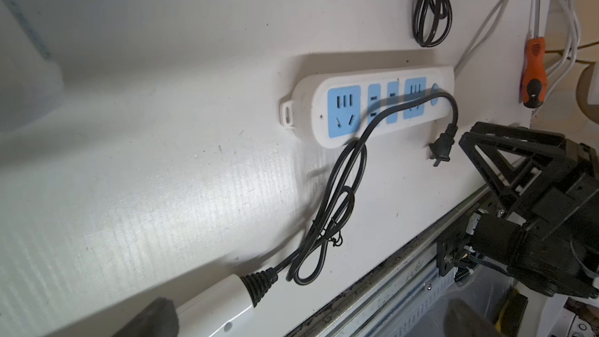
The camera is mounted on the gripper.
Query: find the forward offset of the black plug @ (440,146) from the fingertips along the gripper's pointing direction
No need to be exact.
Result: 9 inches.
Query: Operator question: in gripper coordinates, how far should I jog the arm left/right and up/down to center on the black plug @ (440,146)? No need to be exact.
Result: Right: 6 inches, then down: 2 inches.
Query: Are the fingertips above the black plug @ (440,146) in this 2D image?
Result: No.
